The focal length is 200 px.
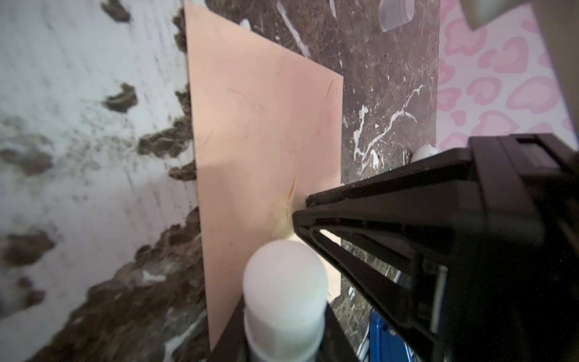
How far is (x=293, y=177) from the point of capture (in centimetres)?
11.7

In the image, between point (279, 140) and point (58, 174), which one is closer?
point (58, 174)

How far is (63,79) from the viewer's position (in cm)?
5.2

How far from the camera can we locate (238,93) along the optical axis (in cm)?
8.8

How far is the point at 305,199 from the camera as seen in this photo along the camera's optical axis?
0.13 meters

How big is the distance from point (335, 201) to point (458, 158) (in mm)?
55

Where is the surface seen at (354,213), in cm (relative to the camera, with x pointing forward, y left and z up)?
(8.2, -2.9, -1.3)

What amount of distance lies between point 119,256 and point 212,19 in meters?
0.09

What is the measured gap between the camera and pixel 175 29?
0.229 feet

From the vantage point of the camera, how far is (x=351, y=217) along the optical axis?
84 millimetres

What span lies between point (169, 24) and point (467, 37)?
0.66 meters

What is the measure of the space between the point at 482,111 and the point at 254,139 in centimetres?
63.4

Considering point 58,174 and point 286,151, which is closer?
point 58,174

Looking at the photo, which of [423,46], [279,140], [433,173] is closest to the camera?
[433,173]

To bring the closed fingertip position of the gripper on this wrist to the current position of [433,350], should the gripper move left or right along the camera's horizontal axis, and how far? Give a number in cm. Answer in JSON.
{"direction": "right", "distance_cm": 5.6}

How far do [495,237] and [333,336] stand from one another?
5.0cm

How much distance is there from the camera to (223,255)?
8.7 centimetres

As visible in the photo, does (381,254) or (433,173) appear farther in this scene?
(381,254)

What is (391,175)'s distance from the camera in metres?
0.09

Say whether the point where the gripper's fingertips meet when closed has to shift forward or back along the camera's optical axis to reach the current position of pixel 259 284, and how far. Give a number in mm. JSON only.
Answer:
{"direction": "back", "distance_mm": 42}

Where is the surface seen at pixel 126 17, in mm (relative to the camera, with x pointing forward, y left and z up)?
(60, 46, 45)

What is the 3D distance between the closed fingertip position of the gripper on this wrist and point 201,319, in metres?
0.03

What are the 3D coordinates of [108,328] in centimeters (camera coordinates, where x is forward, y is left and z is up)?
(6.2, 5.3, -4.2)

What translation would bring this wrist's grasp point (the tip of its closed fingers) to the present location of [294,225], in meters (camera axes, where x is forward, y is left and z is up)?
(0.022, -0.008, 0.027)

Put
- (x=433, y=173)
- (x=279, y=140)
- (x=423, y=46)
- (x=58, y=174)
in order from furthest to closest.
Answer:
(x=423, y=46) > (x=279, y=140) > (x=433, y=173) > (x=58, y=174)

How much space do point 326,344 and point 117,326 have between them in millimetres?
65

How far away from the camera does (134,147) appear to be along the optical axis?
0.209 feet
